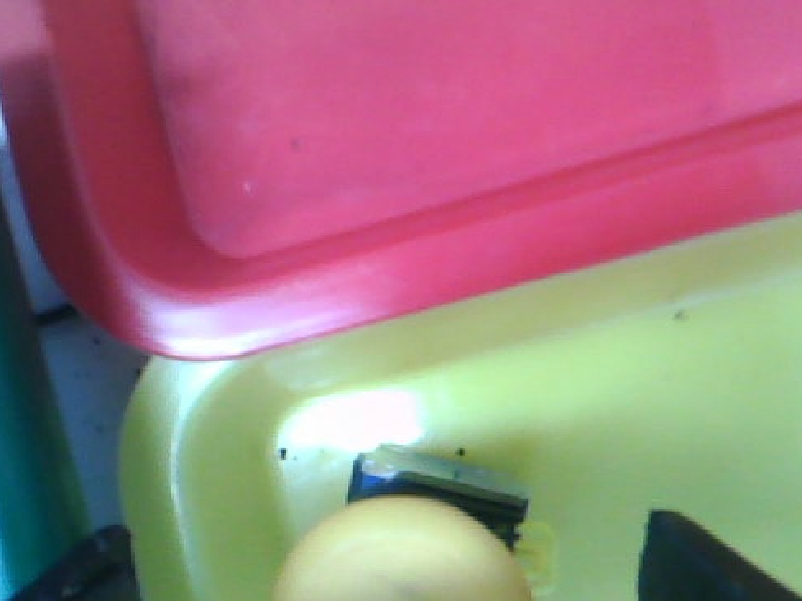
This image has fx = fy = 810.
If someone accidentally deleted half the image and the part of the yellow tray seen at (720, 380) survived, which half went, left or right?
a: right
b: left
b
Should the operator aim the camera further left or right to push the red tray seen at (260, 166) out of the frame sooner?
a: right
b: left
a
